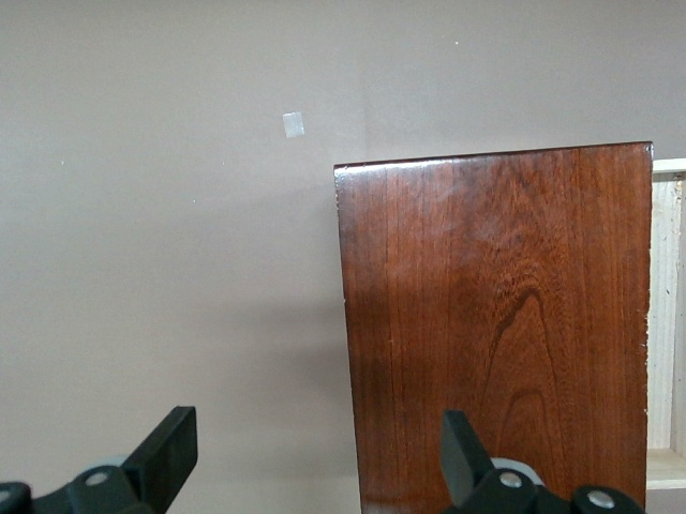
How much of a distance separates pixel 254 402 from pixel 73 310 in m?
0.284

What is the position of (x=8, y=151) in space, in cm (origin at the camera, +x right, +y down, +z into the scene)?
(-45.1, -14.7, 54.9)

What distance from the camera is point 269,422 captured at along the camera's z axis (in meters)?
0.590

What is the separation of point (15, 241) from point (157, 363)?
255mm

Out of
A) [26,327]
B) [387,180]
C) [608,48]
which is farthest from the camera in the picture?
[26,327]

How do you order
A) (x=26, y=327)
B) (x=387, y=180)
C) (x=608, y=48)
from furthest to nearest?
(x=26, y=327) > (x=608, y=48) > (x=387, y=180)

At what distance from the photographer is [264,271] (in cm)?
56.3

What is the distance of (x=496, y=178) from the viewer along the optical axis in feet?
1.101

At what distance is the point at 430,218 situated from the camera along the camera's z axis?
34.1cm

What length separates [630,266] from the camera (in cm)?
34.2

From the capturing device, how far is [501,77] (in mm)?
522

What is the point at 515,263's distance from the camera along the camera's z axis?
1.128ft

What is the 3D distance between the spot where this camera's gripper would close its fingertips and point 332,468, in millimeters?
493

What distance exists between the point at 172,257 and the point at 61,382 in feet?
0.821

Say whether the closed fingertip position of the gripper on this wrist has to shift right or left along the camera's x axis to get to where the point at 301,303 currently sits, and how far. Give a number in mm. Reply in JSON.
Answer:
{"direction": "left", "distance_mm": 50}

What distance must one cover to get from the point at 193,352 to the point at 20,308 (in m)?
0.251

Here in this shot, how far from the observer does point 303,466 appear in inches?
23.53

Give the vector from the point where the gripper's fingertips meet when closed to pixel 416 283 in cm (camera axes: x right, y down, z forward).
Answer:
(6.9, -4.4, 18.3)

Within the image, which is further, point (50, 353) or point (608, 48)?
point (50, 353)

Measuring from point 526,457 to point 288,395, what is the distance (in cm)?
32.5

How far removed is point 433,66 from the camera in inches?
20.56

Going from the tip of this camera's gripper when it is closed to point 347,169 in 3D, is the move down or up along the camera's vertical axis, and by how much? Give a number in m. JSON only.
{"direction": "up", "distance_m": 0.137}

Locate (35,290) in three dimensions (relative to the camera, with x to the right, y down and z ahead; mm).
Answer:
(-433, 41, 574)

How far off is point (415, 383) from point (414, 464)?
0.076 meters

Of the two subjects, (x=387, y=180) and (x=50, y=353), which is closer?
(x=387, y=180)

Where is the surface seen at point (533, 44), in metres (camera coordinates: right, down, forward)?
(0.234, -0.272, 0.516)

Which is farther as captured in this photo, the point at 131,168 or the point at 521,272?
the point at 131,168
